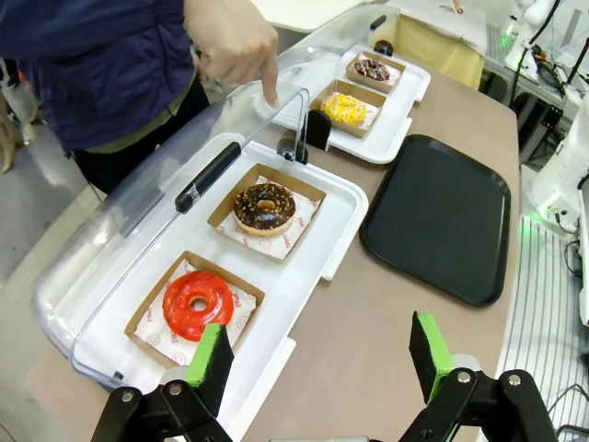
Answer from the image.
Taking the black tray seen at [436, 223] as reference, the red donut seen at [187, 321] appears on the left side in the photo.
Since the chocolate donut seen at [264, 207] won't move, the black tray seen at [436, 223] must go to the left in the image to meet it.
If the cardboard tray seen at [203, 264] were picked up and set down at the black tray seen at [436, 223], it would have traveled across the image to the right.
